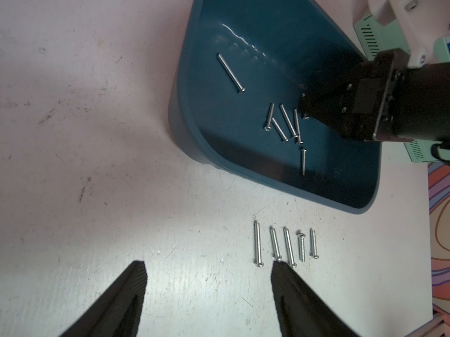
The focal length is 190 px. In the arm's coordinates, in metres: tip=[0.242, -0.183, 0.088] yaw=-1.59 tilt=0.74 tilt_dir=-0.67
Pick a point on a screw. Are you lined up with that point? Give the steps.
Screw: at (241, 88)
Going straight down, the gripper lands at: (164, 237)
Error right in the image ≈ 0.077 m
Error up in the image ≈ 0.138 m
Image right, in the arm's axes = (cos(yaw), sin(yaw)) = (cos(-1.59), sin(-1.59)) = (-0.019, -1.000)
Image up, in the arm's axes = (-sin(yaw), cos(yaw)) = (1.000, -0.019)
Move = error right × image right + error up × image up = 0.077 × (-0.019, -1.000) + 0.138 × (1.000, -0.019) = (0.137, -0.080) m
New position = tip + move = (0.242, -0.183) + (0.137, -0.080) = (0.379, -0.263) m
Length of the move = √(0.137² + (-0.080)²) = 0.159 m
Lined up (within 0.02 m)? 0.159 ≥ 0.02, so no
